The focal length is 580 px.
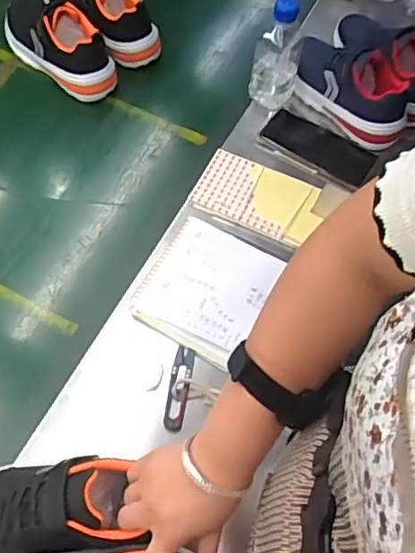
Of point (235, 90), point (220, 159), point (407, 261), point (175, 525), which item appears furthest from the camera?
point (235, 90)

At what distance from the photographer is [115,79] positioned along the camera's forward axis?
915 mm

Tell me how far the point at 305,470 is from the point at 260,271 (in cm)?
34.2

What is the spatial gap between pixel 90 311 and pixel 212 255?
0.183m

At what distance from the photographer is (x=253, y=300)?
710 mm

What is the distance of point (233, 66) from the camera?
108.6 cm

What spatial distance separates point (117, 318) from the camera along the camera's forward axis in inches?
27.52

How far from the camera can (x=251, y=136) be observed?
0.926 m

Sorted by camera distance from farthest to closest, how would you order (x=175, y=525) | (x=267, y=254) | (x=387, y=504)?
(x=267, y=254) > (x=175, y=525) > (x=387, y=504)

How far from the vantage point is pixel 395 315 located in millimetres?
280

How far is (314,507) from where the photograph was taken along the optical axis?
1.253ft

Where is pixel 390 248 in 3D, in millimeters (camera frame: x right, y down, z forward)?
(114, -18, 366)

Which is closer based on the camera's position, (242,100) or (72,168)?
(72,168)

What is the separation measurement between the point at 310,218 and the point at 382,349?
531 millimetres

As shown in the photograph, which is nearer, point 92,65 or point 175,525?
point 175,525

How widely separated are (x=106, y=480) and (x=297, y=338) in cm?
24.2

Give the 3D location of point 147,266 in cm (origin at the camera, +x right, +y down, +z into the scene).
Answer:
(-7.7, -1.4, 74.1)

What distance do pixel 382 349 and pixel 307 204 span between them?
547mm

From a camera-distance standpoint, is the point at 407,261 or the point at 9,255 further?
the point at 9,255

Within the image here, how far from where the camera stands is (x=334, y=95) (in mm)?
859

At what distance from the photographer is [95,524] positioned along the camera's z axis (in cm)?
50.1

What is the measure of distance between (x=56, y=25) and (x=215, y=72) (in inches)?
13.02

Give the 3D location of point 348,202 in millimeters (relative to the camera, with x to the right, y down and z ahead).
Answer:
(100, -53, 410)
